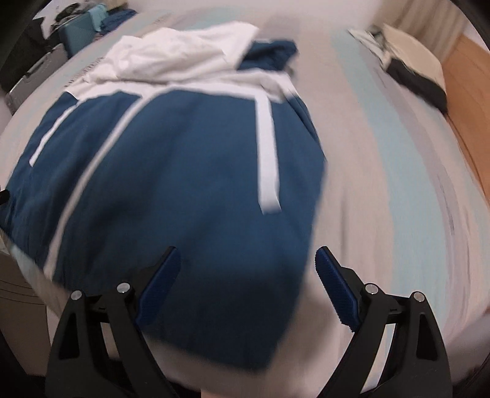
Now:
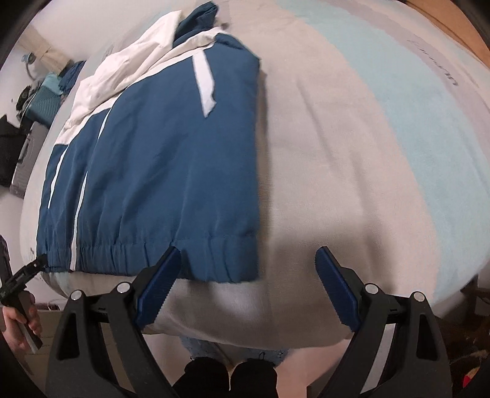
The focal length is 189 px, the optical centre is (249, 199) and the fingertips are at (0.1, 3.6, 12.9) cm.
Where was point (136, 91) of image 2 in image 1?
[183, 104]
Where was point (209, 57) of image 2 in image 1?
[276, 118]
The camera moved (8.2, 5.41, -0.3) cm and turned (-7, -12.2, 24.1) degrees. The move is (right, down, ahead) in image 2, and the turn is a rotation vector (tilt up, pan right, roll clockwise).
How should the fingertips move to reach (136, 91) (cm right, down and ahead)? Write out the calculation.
Same point in image 1: (183, 104)
Lens distortion: too large to triangulate
Depth by eye ≈ 20.2 cm
Right of the camera ≈ -16.2 cm
Down from the camera ≈ -15.6 cm
Offset = (right, down, depth) - fingertips = (-16.2, -15.6, 20.2) - (0.1, 3.6, 12.9) = (-16.3, -19.2, 7.3) cm
If I closed now, would that point be between the fingertips? no
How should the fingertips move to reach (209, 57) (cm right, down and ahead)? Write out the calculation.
Same point in image 1: (276, 118)
Lens distortion: too large to triangulate
Depth by eye ≈ 18.0 cm
Right of the camera ≈ -4.9 cm
Down from the camera ≈ -17.5 cm
Offset = (right, down, depth) - fingertips = (-4.9, -17.5, 18.0) - (0.1, 3.6, 12.9) = (-5.0, -21.1, 5.1) cm
If I closed now, would that point be between the fingertips? no
